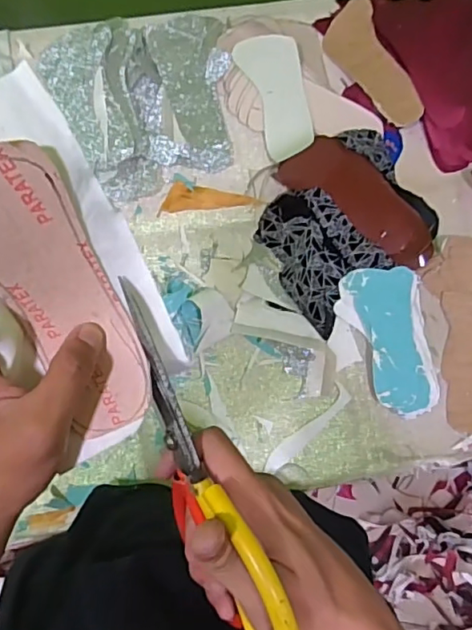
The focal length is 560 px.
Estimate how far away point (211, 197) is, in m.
0.67
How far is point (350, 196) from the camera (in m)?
0.64
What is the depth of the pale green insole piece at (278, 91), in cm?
67.1
